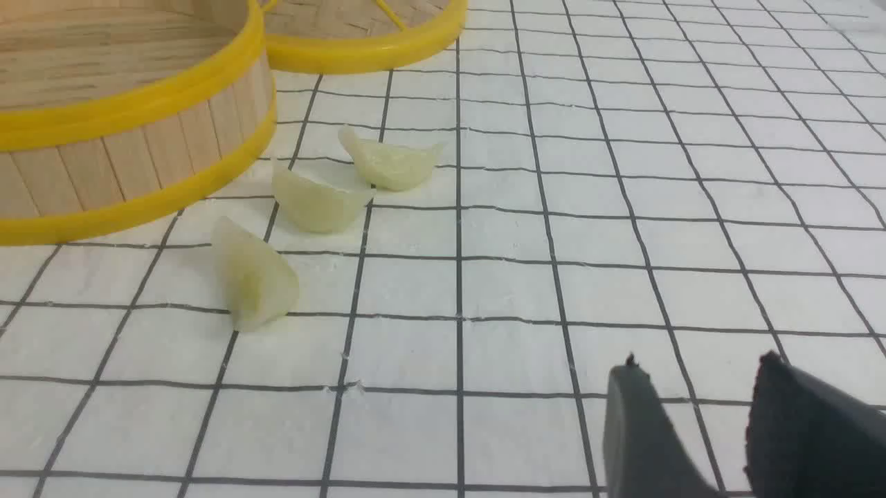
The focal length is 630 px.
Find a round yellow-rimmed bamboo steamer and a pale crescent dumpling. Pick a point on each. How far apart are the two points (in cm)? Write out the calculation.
Round yellow-rimmed bamboo steamer: pixel (138, 104), depth ≈ 28.8 cm
Pale crescent dumpling: pixel (255, 283), depth ≈ 27.0 cm
Offset in the image plane ≈ 10.0 cm
Depth offset = 28.8 - 27.0 = 1.8 cm
Total distance = √(offset in the image plane² + depth offset²) = √(10.0² + 1.8²) = 10.2 cm
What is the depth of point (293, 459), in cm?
23.0
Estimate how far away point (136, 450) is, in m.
0.230
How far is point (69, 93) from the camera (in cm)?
34.9
